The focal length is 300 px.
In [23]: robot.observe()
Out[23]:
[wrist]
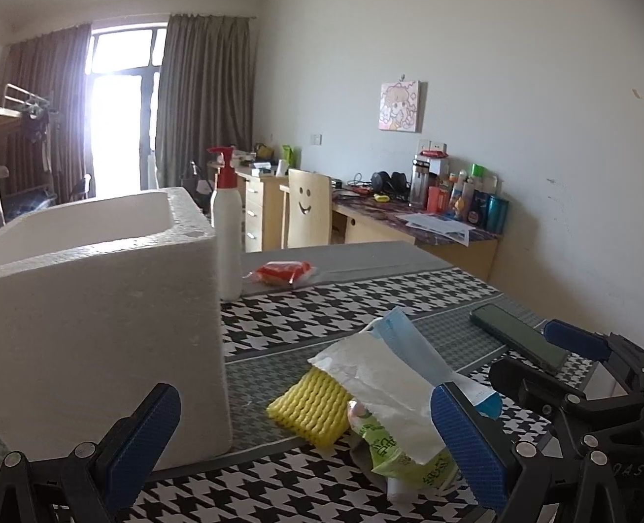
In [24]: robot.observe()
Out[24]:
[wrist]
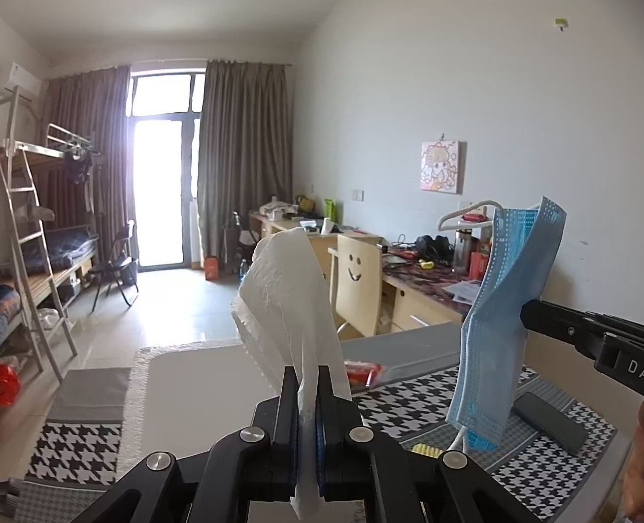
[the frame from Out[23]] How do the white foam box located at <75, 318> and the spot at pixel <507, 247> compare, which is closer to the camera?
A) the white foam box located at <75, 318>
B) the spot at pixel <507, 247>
A) the white foam box located at <75, 318>
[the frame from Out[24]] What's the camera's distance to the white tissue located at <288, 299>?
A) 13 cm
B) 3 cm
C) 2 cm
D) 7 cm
A) 13 cm
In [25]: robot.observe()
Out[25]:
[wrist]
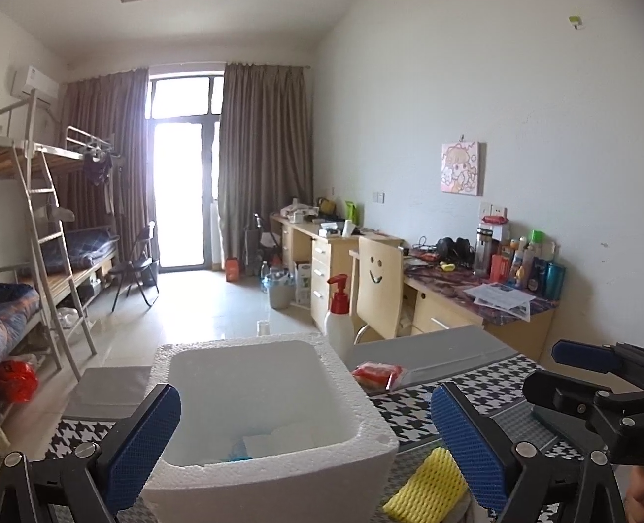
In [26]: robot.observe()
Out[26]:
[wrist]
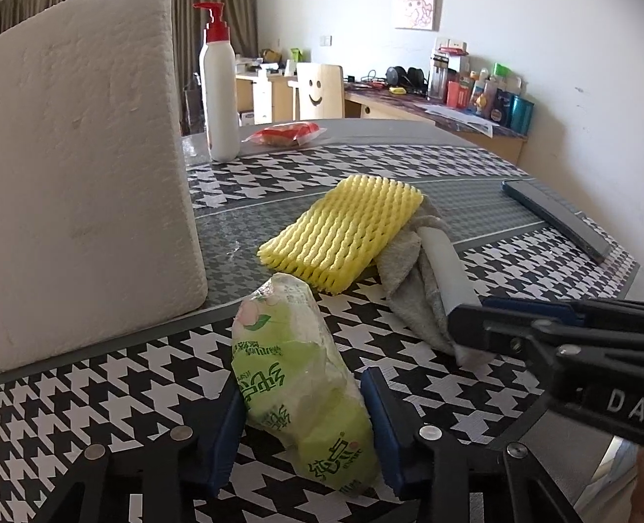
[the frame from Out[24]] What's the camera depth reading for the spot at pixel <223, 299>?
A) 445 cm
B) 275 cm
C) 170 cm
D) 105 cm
B) 275 cm
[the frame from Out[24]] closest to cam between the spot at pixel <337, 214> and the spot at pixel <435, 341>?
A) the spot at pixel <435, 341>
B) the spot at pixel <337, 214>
A) the spot at pixel <435, 341>
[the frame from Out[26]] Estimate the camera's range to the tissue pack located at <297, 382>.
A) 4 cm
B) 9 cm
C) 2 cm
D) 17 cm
B) 9 cm
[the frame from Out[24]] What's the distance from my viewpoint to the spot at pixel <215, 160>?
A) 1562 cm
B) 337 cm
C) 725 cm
B) 337 cm
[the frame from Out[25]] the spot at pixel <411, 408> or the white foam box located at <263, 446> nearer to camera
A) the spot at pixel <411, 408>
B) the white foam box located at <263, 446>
B) the white foam box located at <263, 446>
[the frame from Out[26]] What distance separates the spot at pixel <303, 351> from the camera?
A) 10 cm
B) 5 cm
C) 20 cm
A) 10 cm
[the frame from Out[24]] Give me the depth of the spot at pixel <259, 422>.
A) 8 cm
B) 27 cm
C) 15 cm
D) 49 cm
A) 8 cm
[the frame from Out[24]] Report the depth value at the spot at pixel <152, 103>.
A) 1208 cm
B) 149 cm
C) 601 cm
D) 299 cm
D) 299 cm
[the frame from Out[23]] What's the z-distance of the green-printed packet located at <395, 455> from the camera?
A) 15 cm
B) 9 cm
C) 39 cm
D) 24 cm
A) 15 cm
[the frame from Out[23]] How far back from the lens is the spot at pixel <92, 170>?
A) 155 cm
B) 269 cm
B) 269 cm
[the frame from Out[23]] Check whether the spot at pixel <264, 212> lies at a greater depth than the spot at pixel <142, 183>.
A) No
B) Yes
A) No
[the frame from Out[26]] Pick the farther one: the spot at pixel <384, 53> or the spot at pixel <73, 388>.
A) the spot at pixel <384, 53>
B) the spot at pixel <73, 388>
A) the spot at pixel <384, 53>
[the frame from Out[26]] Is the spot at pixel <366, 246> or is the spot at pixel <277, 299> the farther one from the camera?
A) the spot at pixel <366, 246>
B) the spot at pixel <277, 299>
A) the spot at pixel <366, 246>
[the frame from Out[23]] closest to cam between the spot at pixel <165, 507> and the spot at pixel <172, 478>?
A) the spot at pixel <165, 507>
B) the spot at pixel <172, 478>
A) the spot at pixel <165, 507>
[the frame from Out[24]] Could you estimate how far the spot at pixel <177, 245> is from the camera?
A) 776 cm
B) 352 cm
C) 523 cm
B) 352 cm
